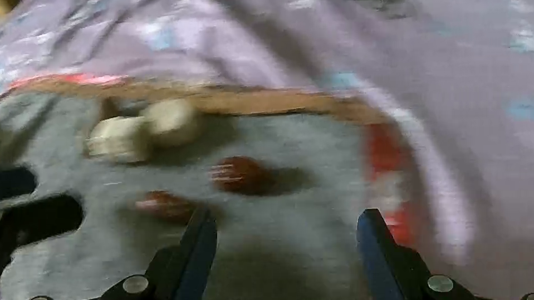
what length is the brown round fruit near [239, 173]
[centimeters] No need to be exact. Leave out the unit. 3
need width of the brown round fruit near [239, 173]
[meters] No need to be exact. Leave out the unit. 0.02
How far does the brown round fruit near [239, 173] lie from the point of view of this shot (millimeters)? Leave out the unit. 169
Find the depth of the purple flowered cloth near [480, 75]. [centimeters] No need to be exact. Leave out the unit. 21
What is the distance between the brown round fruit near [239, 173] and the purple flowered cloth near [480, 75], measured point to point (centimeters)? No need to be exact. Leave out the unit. 18
